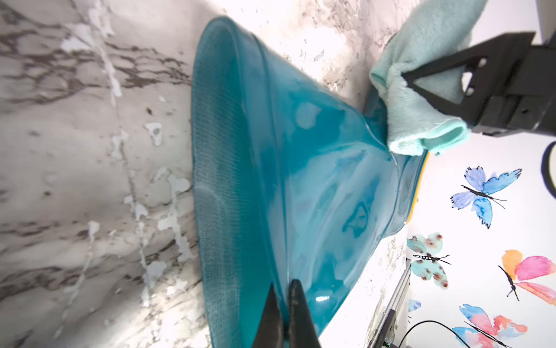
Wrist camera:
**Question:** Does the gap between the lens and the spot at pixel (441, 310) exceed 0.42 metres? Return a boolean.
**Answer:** true

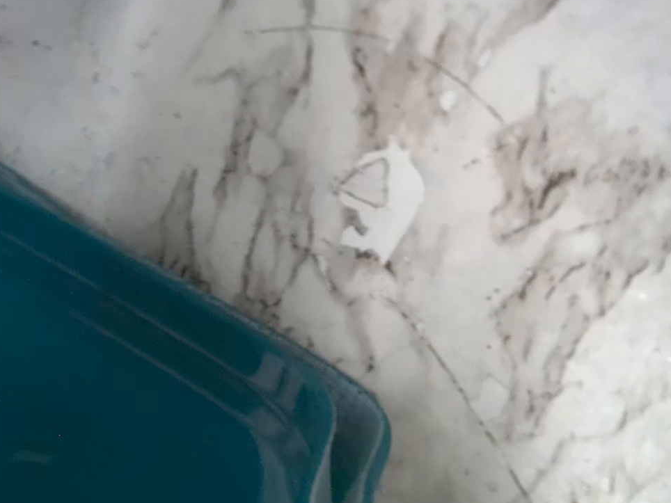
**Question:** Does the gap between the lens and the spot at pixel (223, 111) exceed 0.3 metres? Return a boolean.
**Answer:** false

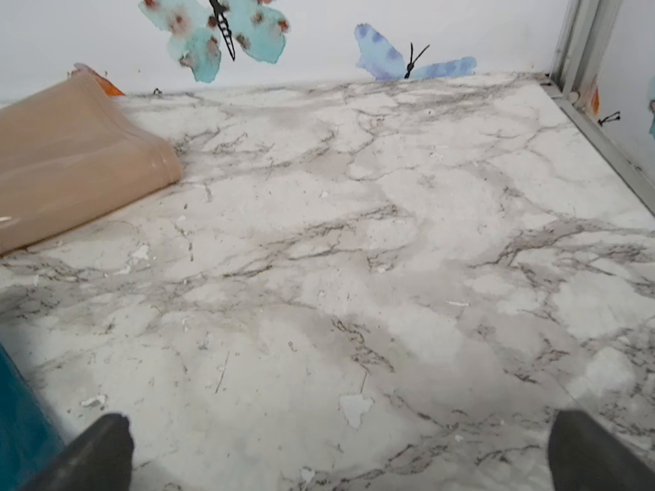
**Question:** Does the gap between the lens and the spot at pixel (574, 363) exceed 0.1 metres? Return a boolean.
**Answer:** true

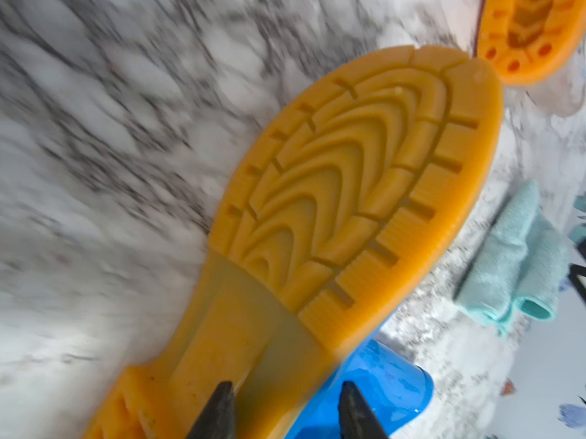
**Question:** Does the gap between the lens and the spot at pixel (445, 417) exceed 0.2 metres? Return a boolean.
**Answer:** true

